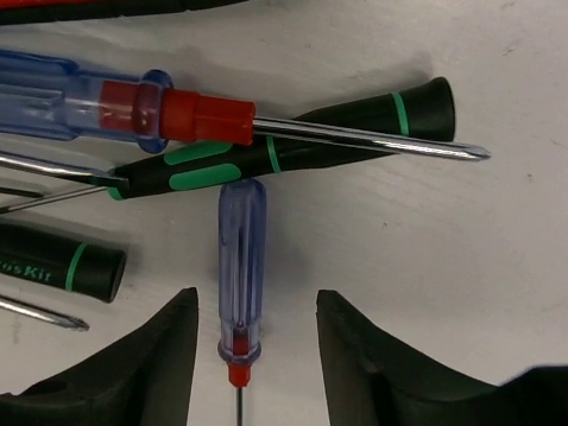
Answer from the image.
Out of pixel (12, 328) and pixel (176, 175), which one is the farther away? Pixel (12, 328).
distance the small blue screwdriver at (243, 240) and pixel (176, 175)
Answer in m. 0.029 metres.
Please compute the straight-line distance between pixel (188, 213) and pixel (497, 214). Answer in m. 0.101 metres.
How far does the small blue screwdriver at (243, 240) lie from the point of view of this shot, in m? 0.142 metres.
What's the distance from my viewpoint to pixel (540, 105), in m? 0.139 metres.
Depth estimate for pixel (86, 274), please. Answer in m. 0.141 metres.
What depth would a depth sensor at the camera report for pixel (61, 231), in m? 0.150 metres.
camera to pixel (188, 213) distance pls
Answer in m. 0.149 metres.
